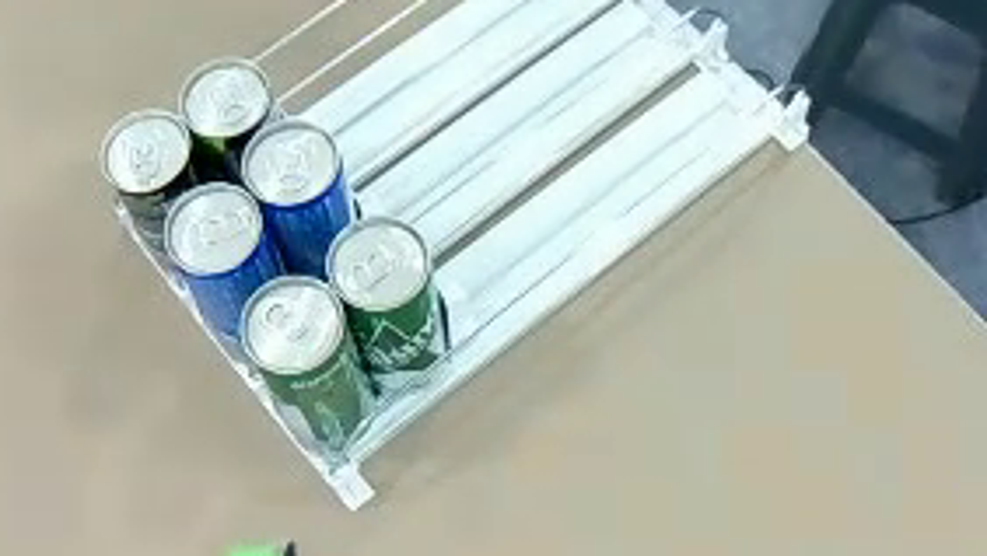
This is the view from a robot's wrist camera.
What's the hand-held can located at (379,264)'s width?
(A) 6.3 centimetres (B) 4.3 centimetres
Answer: (B) 4.3 centimetres
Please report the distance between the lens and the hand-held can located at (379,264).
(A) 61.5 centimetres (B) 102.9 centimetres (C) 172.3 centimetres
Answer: (A) 61.5 centimetres
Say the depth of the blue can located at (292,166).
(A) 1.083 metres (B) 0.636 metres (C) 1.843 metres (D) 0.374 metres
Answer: (B) 0.636 metres
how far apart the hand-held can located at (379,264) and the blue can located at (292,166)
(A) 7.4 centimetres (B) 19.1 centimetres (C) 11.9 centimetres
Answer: (A) 7.4 centimetres
